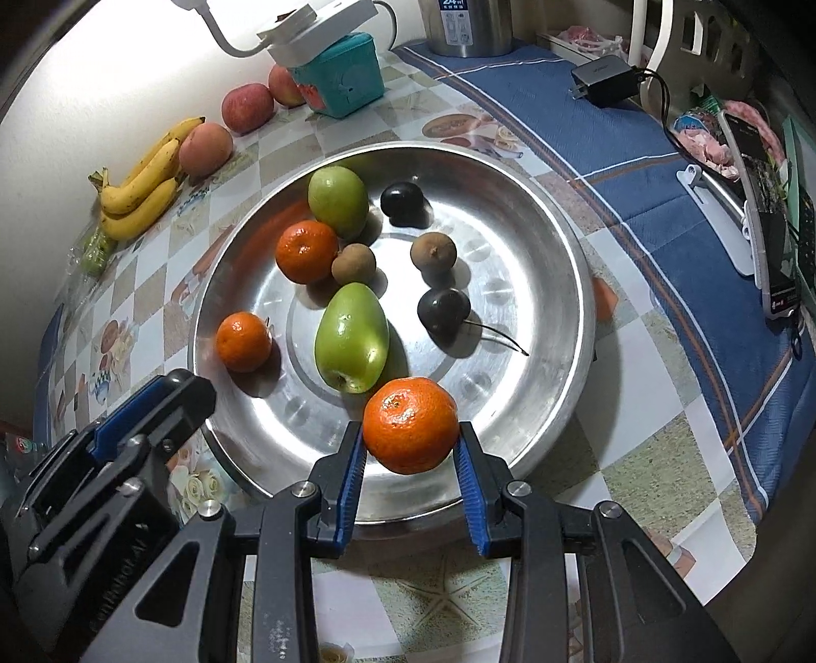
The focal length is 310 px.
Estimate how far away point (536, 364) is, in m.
0.146
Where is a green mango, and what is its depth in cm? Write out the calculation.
Pixel: (352, 337)
Edge pixels: (337, 389), (370, 289)
Size in pixels = sqrt((370 - 337)**2 + (389 - 289)**2) = 105 px
True size ~ 5.2 cm
Distance from the camera = focal length * true size / size in pixels = 310 * 5.2 / 105 = 15.4 cm
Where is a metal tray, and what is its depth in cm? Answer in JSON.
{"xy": [523, 270], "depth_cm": 16.4}
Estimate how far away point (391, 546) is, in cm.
14.1
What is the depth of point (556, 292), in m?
0.143
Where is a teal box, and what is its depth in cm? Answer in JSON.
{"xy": [341, 86], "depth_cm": 22.3}
